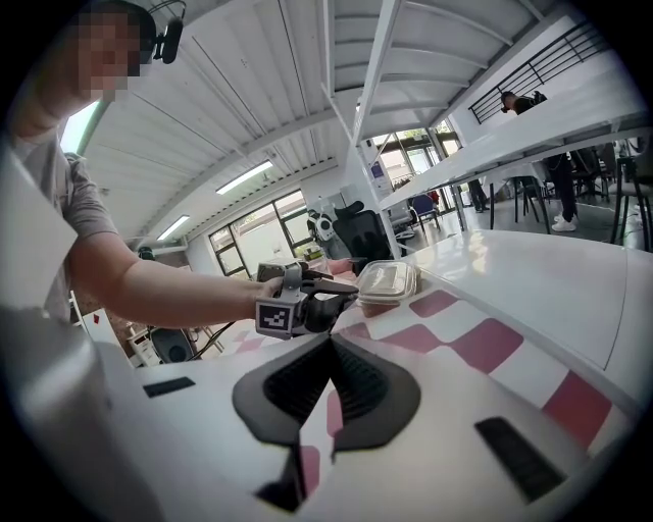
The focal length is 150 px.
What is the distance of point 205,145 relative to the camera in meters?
1.57

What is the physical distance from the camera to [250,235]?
410.2 centimetres

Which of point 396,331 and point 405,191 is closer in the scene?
point 396,331

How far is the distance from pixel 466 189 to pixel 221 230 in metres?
7.54

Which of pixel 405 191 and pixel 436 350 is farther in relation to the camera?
pixel 405 191

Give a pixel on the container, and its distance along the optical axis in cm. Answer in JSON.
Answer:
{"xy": [386, 281], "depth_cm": 33.2}

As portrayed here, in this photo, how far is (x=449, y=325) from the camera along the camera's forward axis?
0.19 meters

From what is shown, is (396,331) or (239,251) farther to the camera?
(239,251)

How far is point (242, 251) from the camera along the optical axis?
415.8 centimetres

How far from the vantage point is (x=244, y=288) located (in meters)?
0.24

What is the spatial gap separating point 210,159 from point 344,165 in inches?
122.77

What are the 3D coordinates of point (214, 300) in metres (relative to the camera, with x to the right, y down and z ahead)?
(-0.185, 0.065, 0.212)

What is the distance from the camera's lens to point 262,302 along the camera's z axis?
19.2 cm

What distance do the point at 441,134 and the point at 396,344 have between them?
6.43m

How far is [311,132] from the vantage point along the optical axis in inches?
94.27

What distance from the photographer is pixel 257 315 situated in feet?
0.65

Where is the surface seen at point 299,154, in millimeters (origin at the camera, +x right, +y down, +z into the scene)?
(-663, -2373, 3034)

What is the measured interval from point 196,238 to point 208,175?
2930 millimetres
